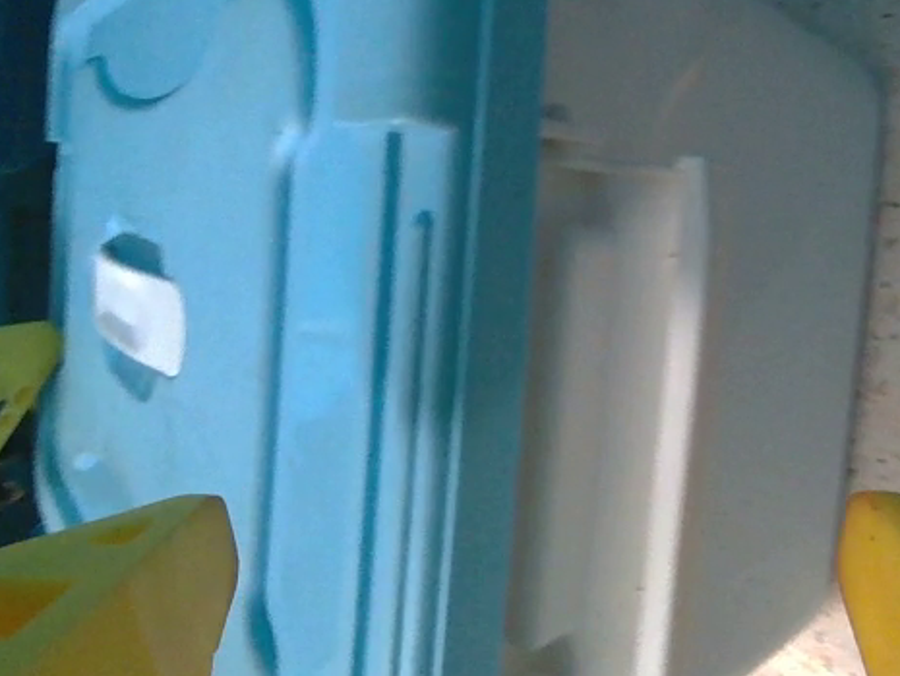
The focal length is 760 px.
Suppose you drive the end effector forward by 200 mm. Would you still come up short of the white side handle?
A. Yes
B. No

B.

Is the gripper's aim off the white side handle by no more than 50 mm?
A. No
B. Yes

A.

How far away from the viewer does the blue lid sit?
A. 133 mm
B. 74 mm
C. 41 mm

A.

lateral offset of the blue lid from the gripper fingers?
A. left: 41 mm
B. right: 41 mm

A.

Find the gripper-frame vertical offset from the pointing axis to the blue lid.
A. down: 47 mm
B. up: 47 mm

B.

